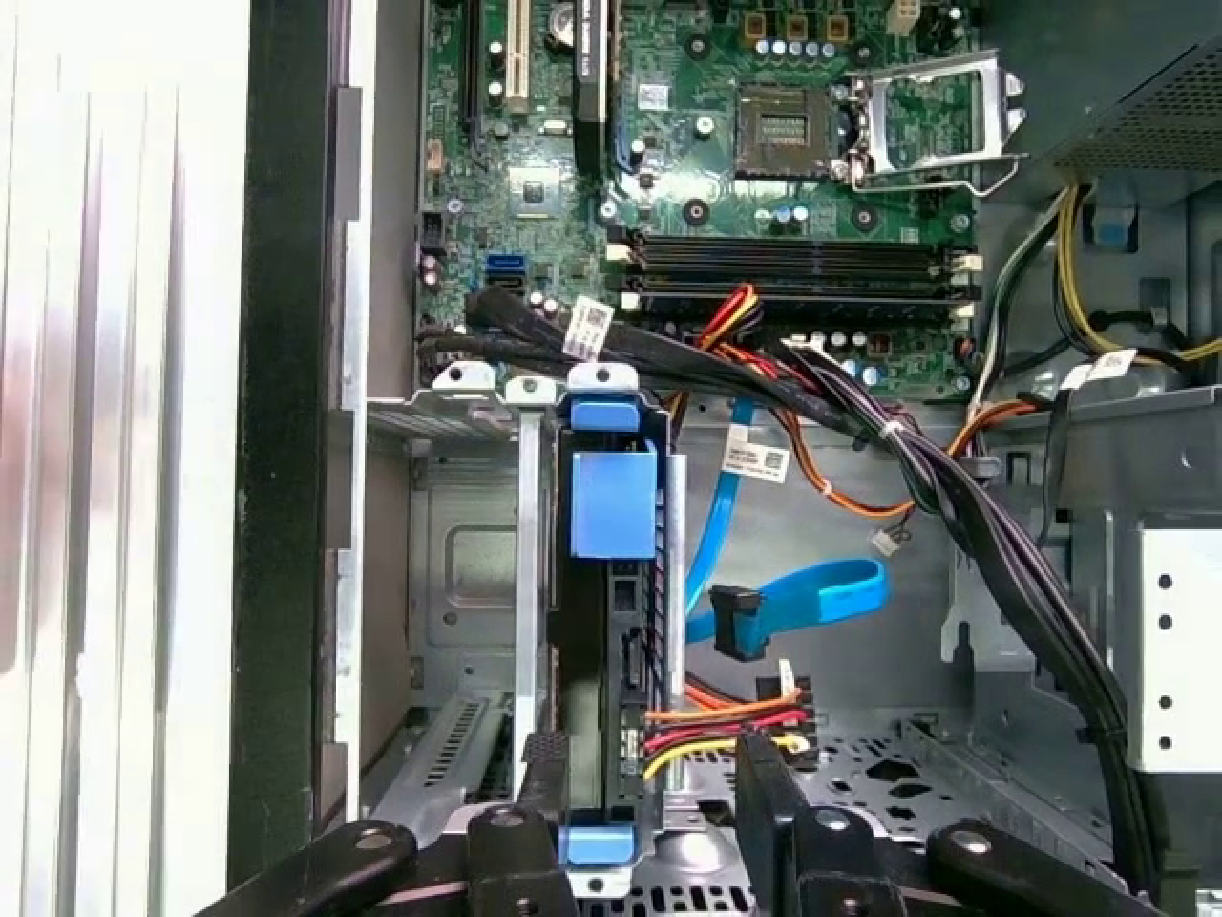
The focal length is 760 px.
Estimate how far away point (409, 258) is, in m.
0.31
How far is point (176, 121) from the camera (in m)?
0.34
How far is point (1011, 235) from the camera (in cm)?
34.4
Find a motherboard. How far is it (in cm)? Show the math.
Location: (764, 172)
Opposite edges: (423, 186), (973, 200)
Apparent size = sqrt((973 - 423)**2 + (200 - 186)**2) = 550 px
True size ~ 24.2 cm
Depth = focal length * true size / apparent size = 760 * 24.2 / 550 = 33.4 cm
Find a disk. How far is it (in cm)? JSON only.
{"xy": [617, 574], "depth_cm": 19.1}
